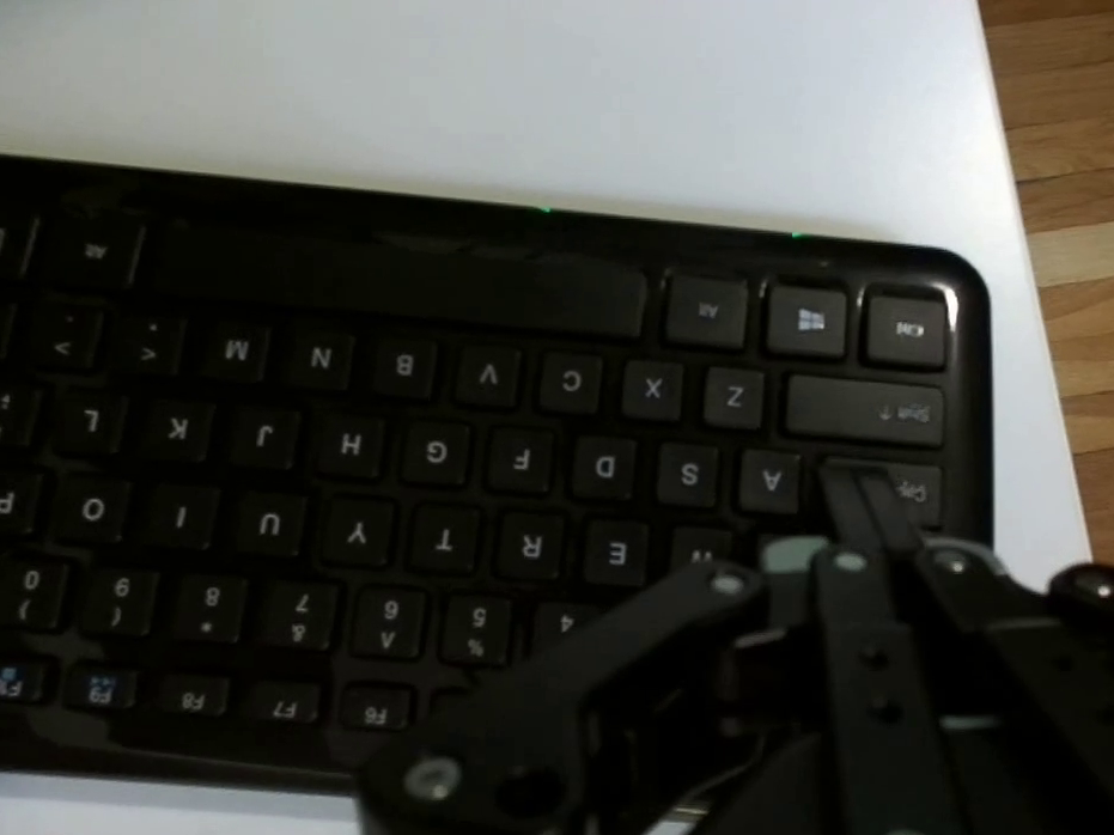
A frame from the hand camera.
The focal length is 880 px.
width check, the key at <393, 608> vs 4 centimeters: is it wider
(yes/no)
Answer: no
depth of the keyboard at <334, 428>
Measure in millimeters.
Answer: 196 millimeters
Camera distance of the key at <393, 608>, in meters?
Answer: 0.19 meters
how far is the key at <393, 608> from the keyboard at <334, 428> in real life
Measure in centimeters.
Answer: 4 centimeters
